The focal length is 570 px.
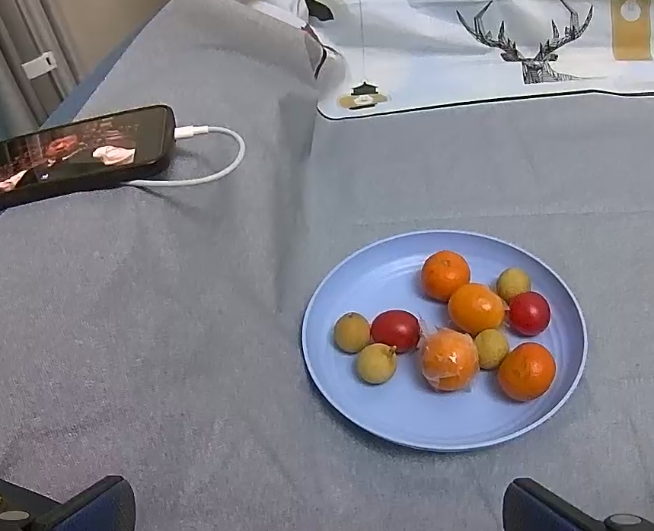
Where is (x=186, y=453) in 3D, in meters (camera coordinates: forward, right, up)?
(0.264, -0.070, -0.092)

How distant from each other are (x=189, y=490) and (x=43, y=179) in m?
0.213

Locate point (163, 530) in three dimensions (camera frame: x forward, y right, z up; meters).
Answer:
(0.235, -0.077, -0.122)

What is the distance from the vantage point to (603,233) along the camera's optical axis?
18.47 inches

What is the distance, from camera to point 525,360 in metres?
0.341

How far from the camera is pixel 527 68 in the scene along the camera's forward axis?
27.37 inches

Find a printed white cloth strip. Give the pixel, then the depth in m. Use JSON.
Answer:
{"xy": [606, 36], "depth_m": 0.679}

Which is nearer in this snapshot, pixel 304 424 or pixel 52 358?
pixel 52 358

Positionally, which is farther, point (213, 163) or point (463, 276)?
point (463, 276)

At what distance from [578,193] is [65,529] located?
1.724ft

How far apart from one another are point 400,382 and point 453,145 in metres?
0.316

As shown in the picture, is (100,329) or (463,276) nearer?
(100,329)

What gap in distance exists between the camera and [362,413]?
1.169ft

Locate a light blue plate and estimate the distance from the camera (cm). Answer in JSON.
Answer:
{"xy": [339, 386], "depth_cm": 37.3}

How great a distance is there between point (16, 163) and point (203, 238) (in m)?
0.146

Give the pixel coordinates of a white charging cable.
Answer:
[217,176]

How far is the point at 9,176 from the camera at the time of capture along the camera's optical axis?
33.4 centimetres

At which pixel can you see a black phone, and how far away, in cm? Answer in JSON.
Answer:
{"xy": [62, 161], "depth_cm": 34.0}

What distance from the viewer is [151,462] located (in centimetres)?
24.9

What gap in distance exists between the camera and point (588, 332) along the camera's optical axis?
393mm

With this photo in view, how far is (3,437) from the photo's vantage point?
0.216 metres
